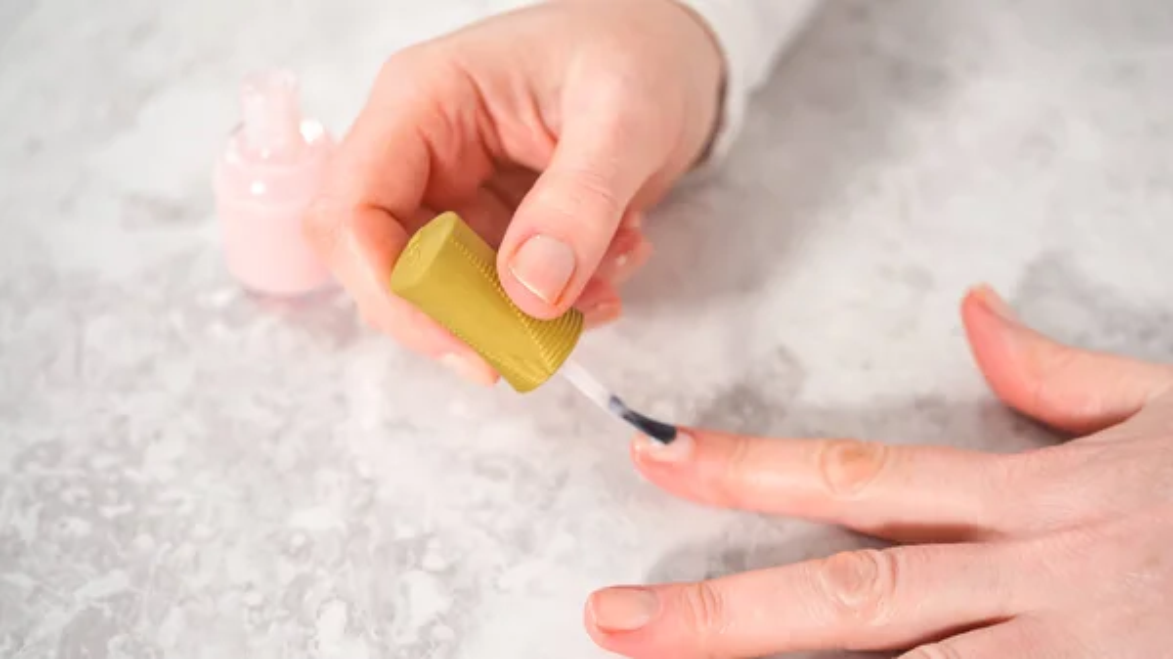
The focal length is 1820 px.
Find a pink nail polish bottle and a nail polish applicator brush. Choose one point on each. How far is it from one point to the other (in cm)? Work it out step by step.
Pink nail polish bottle: at (270, 188), depth: about 39.2 cm
Nail polish applicator brush: at (495, 317), depth: about 33.6 cm
Offset across the image: about 5.8 cm
Depth offset = 39.2 - 33.6 = 5.6 cm
Total distance = sqrt(offset across the image^2 + depth offset^2) = sqrt(5.8^2 + 5.6^2) = 8.1 cm
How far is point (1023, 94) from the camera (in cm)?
45.9
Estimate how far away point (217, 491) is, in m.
0.37
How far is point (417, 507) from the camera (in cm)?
37.1
